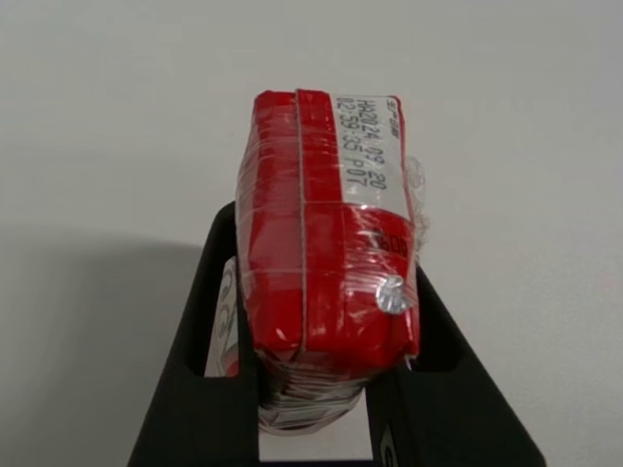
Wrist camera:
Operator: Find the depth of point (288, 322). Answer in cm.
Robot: 8.3
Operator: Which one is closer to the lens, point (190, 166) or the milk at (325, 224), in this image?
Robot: milk at (325, 224)
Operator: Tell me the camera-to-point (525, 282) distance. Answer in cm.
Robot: 18.2
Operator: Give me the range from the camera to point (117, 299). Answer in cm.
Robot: 16.2
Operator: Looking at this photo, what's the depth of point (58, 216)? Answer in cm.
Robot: 17.2
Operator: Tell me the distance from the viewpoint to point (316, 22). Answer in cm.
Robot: 22.9
